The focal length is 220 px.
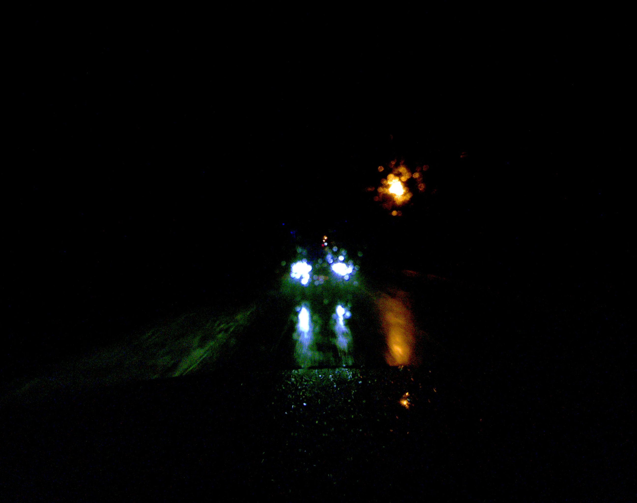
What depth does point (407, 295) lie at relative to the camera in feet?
26.3

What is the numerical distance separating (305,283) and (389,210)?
1506 centimetres

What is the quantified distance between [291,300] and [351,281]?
14.8 feet

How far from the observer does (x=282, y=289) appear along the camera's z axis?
9.86m

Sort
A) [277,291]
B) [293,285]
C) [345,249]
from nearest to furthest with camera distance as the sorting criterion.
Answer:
[277,291], [293,285], [345,249]

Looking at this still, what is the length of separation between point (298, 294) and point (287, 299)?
3.15 feet

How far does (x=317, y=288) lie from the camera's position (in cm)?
910

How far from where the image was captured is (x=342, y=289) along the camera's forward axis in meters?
9.14

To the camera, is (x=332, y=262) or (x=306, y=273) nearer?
(x=306, y=273)

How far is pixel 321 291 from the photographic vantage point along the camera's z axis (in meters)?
8.27

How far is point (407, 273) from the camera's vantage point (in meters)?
14.8

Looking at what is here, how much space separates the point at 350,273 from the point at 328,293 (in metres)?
7.63

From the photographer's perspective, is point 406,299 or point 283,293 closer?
point 406,299

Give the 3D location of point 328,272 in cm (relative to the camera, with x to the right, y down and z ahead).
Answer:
(36, 74, 896)

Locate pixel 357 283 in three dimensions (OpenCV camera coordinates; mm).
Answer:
(1861, 1431, 11027)

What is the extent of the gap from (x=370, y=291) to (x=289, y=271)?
10296 millimetres

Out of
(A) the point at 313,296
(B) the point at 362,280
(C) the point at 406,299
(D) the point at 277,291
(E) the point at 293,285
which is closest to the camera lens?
(C) the point at 406,299

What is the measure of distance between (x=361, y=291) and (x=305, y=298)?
219cm

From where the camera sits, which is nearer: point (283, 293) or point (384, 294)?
point (384, 294)

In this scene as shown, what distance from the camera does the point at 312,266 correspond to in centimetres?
876

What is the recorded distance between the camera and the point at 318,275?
8.72 metres

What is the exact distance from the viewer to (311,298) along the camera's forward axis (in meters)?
7.86

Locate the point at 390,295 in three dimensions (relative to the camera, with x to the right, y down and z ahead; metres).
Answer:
(2.48, 1.46, 7.87)
